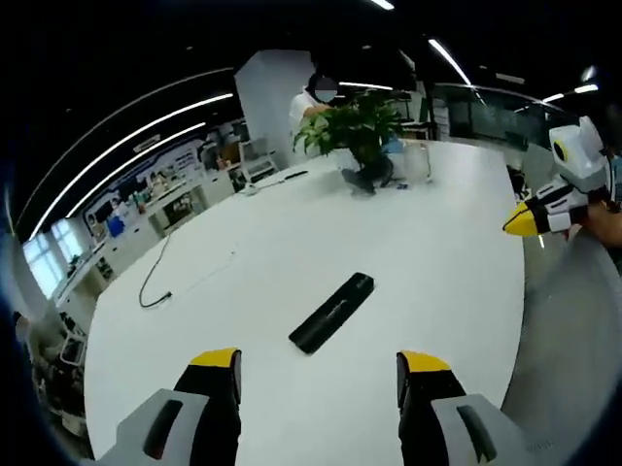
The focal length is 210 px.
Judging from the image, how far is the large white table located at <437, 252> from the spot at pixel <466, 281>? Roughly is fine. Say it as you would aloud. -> Eighty-three millimetres.
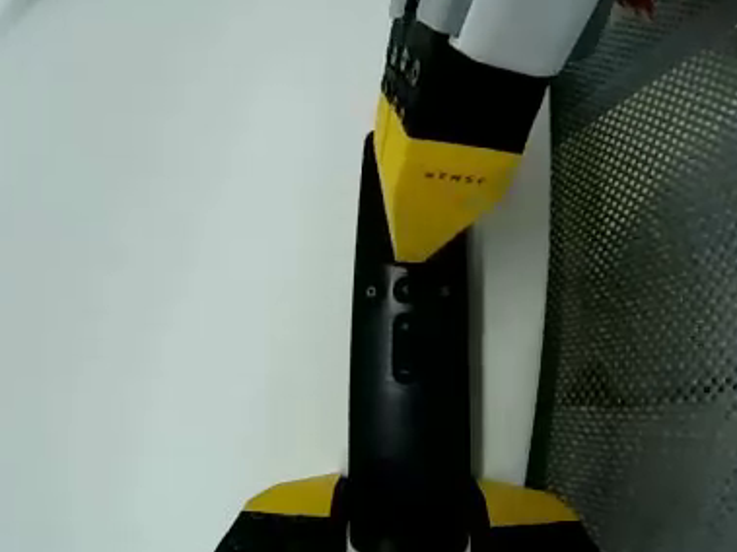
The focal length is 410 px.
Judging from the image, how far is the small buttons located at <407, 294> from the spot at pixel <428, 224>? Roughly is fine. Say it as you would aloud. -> Thirty millimetres.
